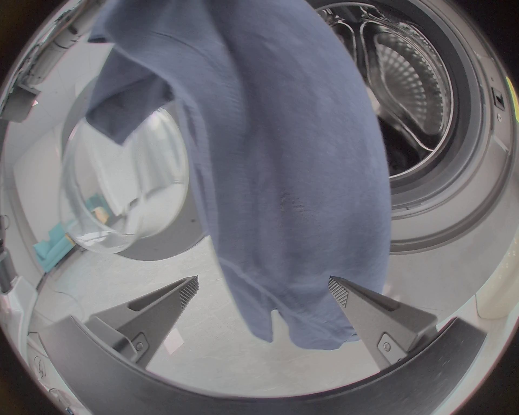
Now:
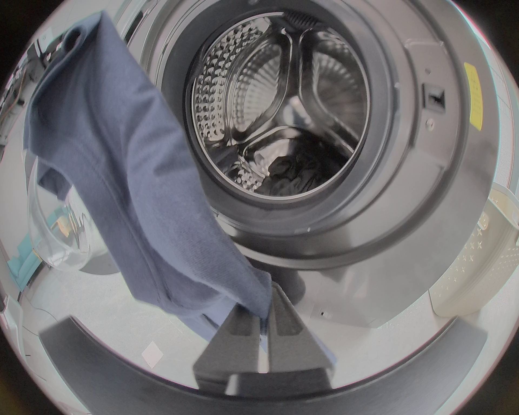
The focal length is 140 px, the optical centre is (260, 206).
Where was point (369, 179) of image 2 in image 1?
moved
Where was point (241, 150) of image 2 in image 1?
hidden
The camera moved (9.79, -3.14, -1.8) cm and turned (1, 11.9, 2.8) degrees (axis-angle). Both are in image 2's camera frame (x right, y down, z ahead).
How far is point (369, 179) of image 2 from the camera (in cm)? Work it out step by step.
Same point in image 1: it moved, so can't triangulate
Estimated depth: about 10.0 cm
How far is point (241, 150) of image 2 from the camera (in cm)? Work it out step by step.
Same point in image 1: hidden, so can't triangulate
Estimated depth: about 49.3 cm
